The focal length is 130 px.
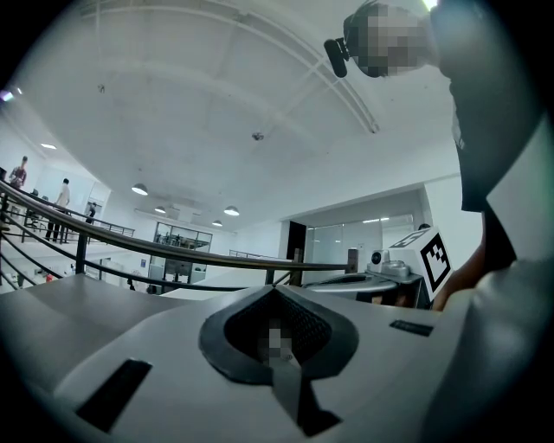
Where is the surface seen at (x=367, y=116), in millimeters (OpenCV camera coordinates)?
(1570, -1807, 1566)

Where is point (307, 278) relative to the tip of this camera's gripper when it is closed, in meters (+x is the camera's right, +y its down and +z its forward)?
(1.216, 2.009, 4.447)

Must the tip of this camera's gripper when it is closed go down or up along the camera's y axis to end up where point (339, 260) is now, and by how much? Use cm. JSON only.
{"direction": "down", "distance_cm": 118.8}

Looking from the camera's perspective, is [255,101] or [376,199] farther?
[376,199]

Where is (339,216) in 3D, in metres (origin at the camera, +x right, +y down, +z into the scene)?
(1.866, -0.172, 3.520)

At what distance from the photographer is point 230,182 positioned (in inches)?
184.25

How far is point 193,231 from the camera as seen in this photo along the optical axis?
19.275ft

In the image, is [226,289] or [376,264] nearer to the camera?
[376,264]

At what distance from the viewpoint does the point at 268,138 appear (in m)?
2.74

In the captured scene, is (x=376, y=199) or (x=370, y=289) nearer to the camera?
(x=370, y=289)

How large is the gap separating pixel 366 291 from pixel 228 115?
3.29m

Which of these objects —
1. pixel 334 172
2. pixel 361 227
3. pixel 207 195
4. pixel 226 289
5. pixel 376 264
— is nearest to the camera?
pixel 376 264

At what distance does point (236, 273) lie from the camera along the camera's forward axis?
218.8 centimetres

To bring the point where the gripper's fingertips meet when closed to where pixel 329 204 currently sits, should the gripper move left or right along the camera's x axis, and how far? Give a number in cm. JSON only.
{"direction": "right", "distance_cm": 113.1}

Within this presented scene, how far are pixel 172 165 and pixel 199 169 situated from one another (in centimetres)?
103.4

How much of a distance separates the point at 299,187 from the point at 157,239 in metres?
6.80

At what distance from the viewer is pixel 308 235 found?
510.4 cm

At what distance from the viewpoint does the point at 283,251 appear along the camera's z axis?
13.923 feet

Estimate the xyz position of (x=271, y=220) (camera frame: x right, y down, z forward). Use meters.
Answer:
(-0.111, -0.084, 4.309)

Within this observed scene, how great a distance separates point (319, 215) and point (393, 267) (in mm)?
3672

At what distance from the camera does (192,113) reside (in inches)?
80.63

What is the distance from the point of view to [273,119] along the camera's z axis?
2.17 meters

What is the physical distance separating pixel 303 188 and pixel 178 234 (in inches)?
237.67

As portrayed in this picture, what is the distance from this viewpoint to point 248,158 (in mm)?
3461

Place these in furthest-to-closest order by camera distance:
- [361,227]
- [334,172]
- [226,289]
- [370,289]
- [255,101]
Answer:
[361,227]
[334,172]
[255,101]
[226,289]
[370,289]

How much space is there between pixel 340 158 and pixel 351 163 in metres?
0.32

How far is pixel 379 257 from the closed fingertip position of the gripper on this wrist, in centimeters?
13.6
